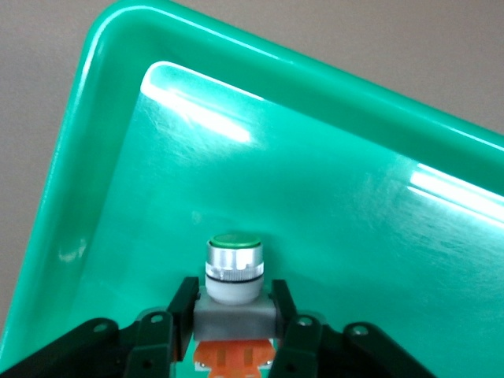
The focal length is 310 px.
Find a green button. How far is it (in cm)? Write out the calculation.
Position in the image: (226, 240)
Endpoints: (210, 240), (260, 240)
Size in the image = 260 - 210 = 50 px
Actual size ≈ 2.4 cm
Distance = focal length × actual size / size in the image = 310 × 2.4 / 50 = 14.9 cm
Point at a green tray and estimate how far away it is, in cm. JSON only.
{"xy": [203, 130], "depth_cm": 16.2}
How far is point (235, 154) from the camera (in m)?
0.163
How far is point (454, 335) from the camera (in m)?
0.172
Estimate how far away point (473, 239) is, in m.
0.164
